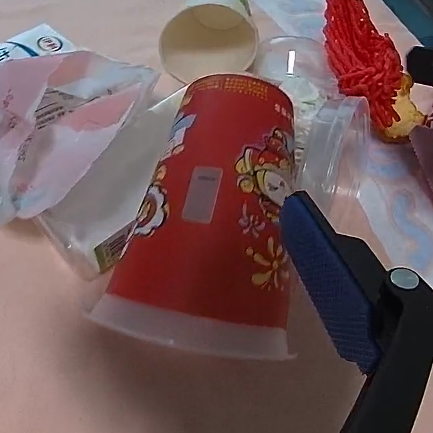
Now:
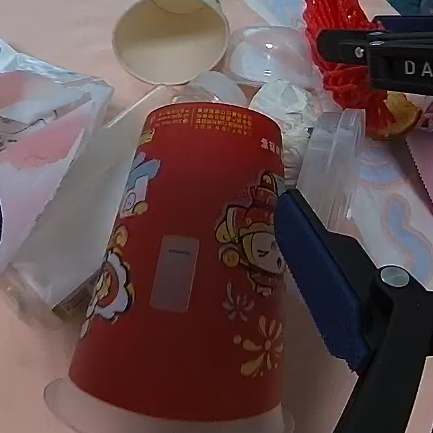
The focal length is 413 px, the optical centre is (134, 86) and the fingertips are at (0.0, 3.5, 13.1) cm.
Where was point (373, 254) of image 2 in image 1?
[383, 255]
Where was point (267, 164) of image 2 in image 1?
[279, 123]
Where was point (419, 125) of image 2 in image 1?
[422, 125]
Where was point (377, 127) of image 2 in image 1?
[384, 126]
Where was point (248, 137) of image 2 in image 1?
[264, 101]
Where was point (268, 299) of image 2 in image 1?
[276, 226]
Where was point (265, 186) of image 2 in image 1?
[276, 138]
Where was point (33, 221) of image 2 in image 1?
[85, 170]
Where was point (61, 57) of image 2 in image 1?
[116, 55]
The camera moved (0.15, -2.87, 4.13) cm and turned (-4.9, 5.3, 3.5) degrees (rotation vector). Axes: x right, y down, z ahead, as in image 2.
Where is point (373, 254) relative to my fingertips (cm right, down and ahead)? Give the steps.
In image 1: (383, 255)
Lens distortion: too large to triangulate
Depth by eye ≈ 19.2 cm
Right of the camera ≈ 13.7 cm
Down from the camera ≈ 9.6 cm
Offset = (right, down, depth) - fingertips = (13.7, 9.6, 19.2) - (0.0, 3.5, 13.1) = (13.7, 6.1, 6.1) cm
If I closed now, would that point be between the fingertips? no
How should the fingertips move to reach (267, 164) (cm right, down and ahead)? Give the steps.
In image 1: (279, 123)
Lens distortion: small
Without the rotation = (279, 123) rotated by (4.9, -5.3, -3.5) degrees = (238, 80)
Disparity in y = 80 - 164 = -84 px
Pixels from centre = 80 - 86 = -6 px
Depth = (focal length · move down - pixels from centre · move ahead) / disparity = (413 · (-2.87) - (-6) · 4.13) / (-84) = (-1185.31 - (-24.78)) / (-84) = -1160.53 / (-84) = 13.8 cm
Right of the camera ≈ 4.7 cm
Down from the camera ≈ 2.8 cm
Offset = (right, down, depth) - fingertips = (4.7, 2.8, 13.8) - (0.0, 3.5, 13.1) = (4.7, -0.7, 0.7) cm
If I closed now, would that point be between the fingertips? maybe
